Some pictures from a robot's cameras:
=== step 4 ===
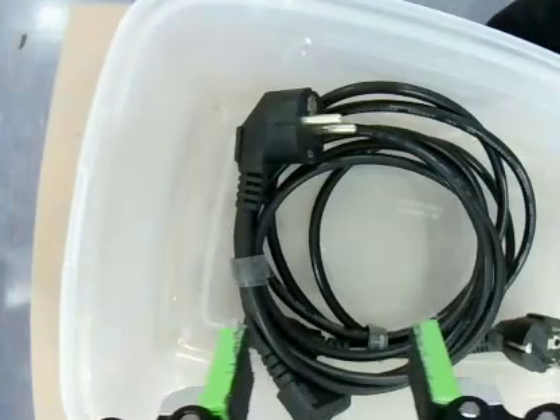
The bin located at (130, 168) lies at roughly twenty-one centimetres from the camera.
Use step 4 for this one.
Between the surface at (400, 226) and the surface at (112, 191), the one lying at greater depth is the surface at (400, 226).
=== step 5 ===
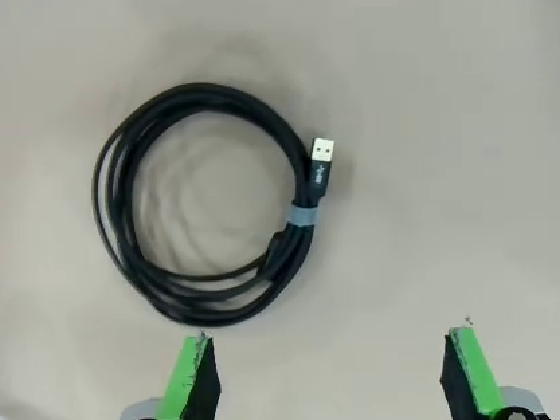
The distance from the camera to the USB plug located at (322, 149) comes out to twenty-eight centimetres.
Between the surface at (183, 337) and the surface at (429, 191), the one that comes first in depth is the surface at (429, 191).
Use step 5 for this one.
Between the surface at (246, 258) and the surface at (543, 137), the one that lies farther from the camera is the surface at (246, 258).
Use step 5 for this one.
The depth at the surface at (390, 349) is thirty-one centimetres.
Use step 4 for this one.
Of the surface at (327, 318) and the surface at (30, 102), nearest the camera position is the surface at (327, 318).
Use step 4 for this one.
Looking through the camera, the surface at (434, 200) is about twenty-nine centimetres away.
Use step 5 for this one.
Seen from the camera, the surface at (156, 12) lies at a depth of thirty-one centimetres.
